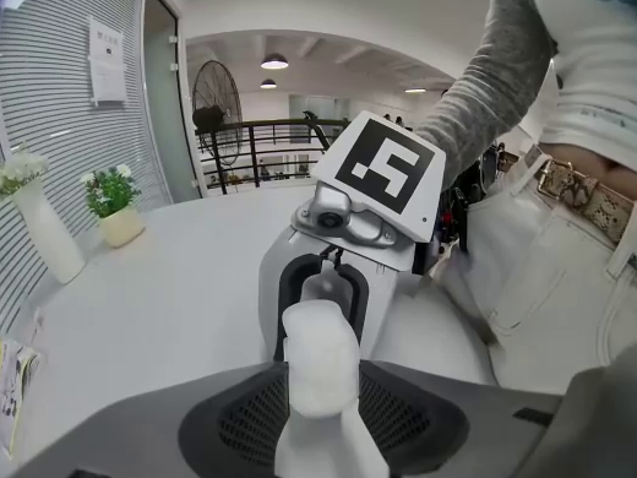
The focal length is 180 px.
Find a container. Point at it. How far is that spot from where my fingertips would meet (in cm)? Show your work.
Where the fingertips would meet: pixel (336, 352), depth: about 11.0 cm
Container: pixel (320, 362), depth: about 9.9 cm
Forward = object depth - fingertip depth = 9.9 - 11.0 = -1.1 cm
Right of the fingertips: about -1.0 cm
Down from the fingertips: about 0.1 cm
Distance = sqrt(forward^2 + right^2 + down^2) = sqrt((-1.1)^2 + (-1.0)^2 + 0.1^2) = 1.5 cm
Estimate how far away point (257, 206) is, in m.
0.442
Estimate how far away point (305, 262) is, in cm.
14.3
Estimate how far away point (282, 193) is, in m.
0.518
